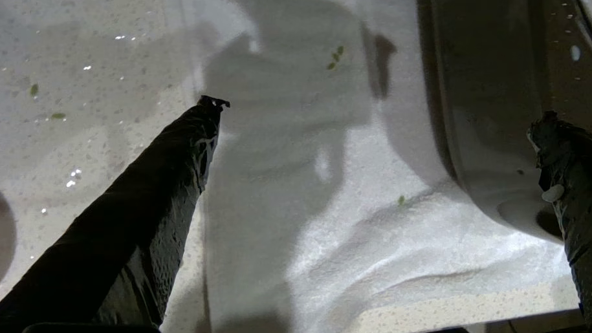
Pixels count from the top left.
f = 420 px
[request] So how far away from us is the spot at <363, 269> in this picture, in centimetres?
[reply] 37.4 cm
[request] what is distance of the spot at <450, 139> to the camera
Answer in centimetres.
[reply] 36.4 cm
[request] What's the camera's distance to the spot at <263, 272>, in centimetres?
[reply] 35.6 cm
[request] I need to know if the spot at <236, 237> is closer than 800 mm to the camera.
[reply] yes
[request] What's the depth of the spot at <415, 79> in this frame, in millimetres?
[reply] 376 mm
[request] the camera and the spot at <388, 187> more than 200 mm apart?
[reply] yes
